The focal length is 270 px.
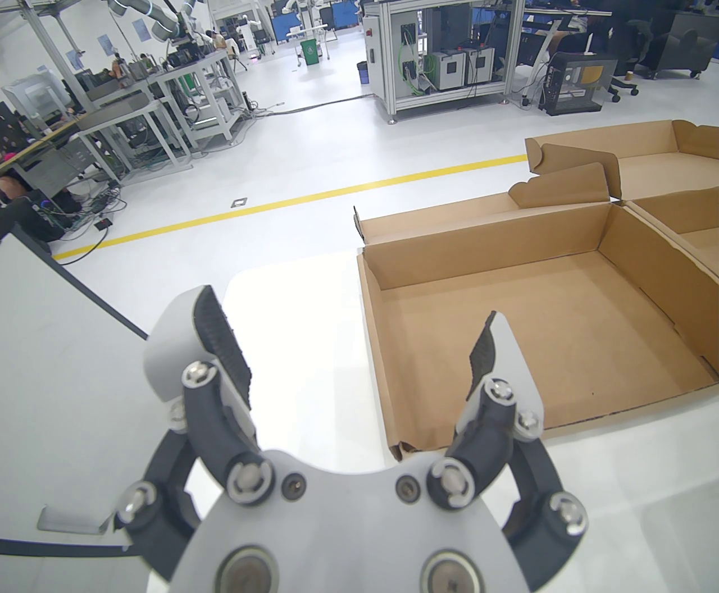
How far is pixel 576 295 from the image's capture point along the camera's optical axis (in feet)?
0.982

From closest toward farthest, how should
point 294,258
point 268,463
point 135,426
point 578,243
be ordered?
point 268,463 < point 578,243 < point 135,426 < point 294,258

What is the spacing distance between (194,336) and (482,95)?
11.340ft

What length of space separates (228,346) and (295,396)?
20.5 centimetres

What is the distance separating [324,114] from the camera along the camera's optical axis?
289.8cm

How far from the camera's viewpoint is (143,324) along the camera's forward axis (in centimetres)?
132.8

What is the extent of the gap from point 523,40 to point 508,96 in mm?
454

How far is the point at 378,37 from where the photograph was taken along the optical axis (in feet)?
6.770

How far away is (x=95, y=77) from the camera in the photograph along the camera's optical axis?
8.535 feet

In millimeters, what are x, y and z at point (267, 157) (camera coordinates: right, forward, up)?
(-712, 2415, 1291)

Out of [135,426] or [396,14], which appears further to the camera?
[396,14]

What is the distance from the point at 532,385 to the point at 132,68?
3.989 m

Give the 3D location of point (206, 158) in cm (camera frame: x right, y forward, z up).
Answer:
(-142.9, 269.7, 145.1)

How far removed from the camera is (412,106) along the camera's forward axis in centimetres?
238.0

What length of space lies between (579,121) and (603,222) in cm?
262.2

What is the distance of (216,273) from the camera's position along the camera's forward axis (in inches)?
58.23

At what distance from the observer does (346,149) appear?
223.7 centimetres

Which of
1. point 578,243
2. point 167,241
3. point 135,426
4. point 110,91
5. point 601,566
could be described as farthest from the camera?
point 110,91

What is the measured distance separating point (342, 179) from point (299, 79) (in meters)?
3.458

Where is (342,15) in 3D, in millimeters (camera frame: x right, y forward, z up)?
(-42, 4969, 5633)

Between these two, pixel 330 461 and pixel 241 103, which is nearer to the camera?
pixel 330 461

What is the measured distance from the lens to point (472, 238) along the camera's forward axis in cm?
32.3

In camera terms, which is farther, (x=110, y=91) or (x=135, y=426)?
(x=110, y=91)
